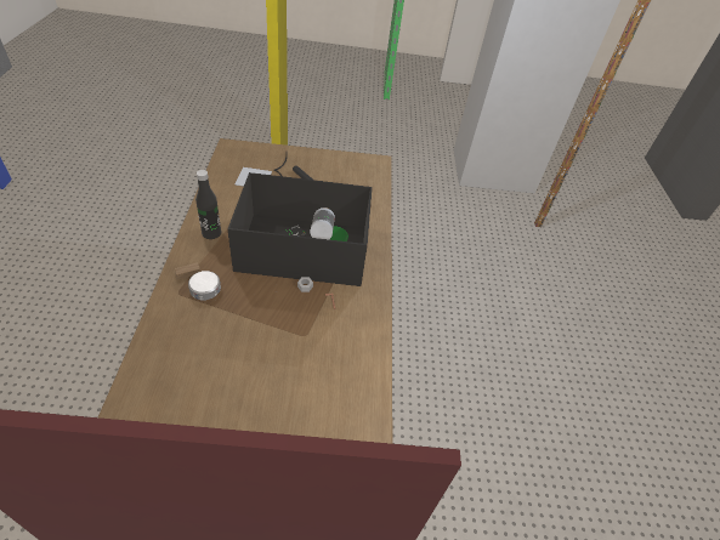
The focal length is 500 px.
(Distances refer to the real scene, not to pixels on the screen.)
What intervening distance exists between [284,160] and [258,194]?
1.091 feet

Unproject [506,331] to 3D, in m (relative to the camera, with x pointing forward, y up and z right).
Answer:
(2.252, -0.278, 0.662)

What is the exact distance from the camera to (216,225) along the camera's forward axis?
4.965 ft

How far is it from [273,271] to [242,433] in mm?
864

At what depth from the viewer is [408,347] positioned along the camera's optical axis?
7.024ft

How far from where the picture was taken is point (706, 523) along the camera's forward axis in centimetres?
176.0

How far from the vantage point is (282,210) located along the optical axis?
5.272 ft

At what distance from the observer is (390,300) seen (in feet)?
4.733

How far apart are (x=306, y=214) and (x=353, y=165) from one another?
37.5 cm

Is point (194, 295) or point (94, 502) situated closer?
point (94, 502)

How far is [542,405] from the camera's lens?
2.012m

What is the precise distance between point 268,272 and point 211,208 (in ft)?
0.838

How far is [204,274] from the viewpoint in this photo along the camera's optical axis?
1393 millimetres

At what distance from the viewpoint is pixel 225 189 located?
1710 mm

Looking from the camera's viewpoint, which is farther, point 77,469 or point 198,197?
point 198,197

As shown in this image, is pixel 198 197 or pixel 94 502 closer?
pixel 94 502

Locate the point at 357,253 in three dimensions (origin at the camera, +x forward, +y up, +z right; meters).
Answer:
(1.366, 0.047, -0.007)

